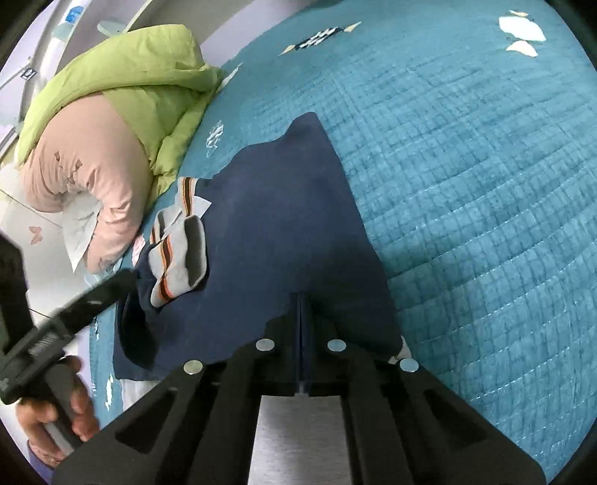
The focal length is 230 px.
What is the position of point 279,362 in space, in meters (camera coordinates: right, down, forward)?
(-0.007, 0.041, 0.072)

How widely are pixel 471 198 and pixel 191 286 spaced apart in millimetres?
204

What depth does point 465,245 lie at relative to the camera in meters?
0.084

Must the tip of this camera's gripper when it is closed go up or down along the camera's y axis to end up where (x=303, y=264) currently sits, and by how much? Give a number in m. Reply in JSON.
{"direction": "up", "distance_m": 0.024}

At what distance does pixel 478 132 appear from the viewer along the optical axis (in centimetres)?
9.1

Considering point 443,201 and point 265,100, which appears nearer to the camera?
point 443,201

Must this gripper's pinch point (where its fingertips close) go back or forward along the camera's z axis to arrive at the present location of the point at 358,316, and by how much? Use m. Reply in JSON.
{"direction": "back", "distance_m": 0.028}

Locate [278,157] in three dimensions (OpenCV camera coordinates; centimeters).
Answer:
(-1.6, -7.1, 18.1)

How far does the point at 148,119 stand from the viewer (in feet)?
1.055

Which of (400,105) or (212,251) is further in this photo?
(212,251)

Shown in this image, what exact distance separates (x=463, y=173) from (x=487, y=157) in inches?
0.78

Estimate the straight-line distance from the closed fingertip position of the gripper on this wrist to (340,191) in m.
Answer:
0.071

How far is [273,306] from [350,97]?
0.174 m

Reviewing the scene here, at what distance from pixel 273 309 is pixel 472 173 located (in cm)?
13.4

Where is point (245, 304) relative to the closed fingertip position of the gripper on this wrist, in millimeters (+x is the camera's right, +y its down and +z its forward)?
(-36, 4, 14)

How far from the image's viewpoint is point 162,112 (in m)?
0.343

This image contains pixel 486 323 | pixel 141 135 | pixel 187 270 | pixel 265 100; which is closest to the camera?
pixel 486 323

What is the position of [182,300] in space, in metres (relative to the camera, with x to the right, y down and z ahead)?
(-0.104, 0.052, 0.185)

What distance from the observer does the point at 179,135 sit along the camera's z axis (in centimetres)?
38.0

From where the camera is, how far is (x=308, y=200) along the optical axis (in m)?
0.146

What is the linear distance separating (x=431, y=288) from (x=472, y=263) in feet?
0.073

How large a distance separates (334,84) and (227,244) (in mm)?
181

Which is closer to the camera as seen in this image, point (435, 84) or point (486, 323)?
point (486, 323)

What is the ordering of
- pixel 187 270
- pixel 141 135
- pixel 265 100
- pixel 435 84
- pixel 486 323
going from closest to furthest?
pixel 486 323
pixel 435 84
pixel 187 270
pixel 265 100
pixel 141 135

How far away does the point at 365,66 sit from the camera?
0.554 feet

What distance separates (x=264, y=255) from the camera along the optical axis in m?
0.149

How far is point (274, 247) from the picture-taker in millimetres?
146
